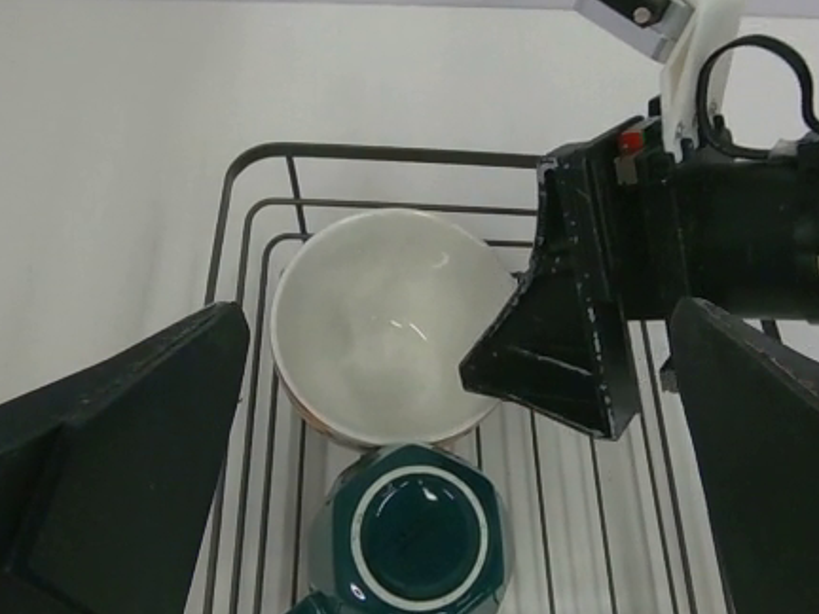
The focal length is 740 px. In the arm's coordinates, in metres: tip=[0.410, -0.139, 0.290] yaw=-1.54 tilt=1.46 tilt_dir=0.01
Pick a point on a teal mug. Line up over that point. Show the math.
Teal mug: at (410, 556)
Where the gripper would land: (403, 487)
Gap right in the picture ≈ 0.003 m
Gap up in the picture ≈ -0.022 m
Picture right, in the arm's axes = (cos(yaw), sin(yaw)) = (cos(-1.54), sin(-1.54)) = (0.031, -1.000)
Picture up, in the arm's axes = (-sin(yaw), cos(yaw)) = (1.000, 0.031)
Move = gap right × picture right + gap up × picture up = 0.003 × (0.031, -1.000) + (-0.022) × (1.000, 0.031) = (-0.022, -0.004) m
Target = tip + move = (0.410, -0.139) + (-0.022, -0.004) = (0.388, -0.143) m
Length of the move = √((-0.022)² + (-0.004)²) = 0.022 m
Lined up before moving (within 0.02 m)? 0.022 ≥ 0.02, so no
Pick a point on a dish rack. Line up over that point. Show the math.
Dish rack: at (613, 597)
Where the gripper would land: (403, 487)
Gap right in the picture ≈ 0.117 m
Gap up in the picture ≈ -0.017 m
Picture right, in the arm's axes = (cos(yaw), sin(yaw)) = (cos(-1.54), sin(-1.54)) = (0.031, -1.000)
Picture up, in the arm's axes = (-sin(yaw), cos(yaw)) = (1.000, 0.031)
Move = gap right × picture right + gap up × picture up = 0.117 × (0.031, -1.000) + (-0.017) × (1.000, 0.031) = (-0.013, -0.118) m
Target = tip + move = (0.410, -0.139) + (-0.013, -0.118) = (0.397, -0.257) m
Length of the move = √((-0.013)² + (-0.118)²) = 0.119 m
Lined up before moving (within 0.02 m)? 0.119 ≥ 0.02, so no
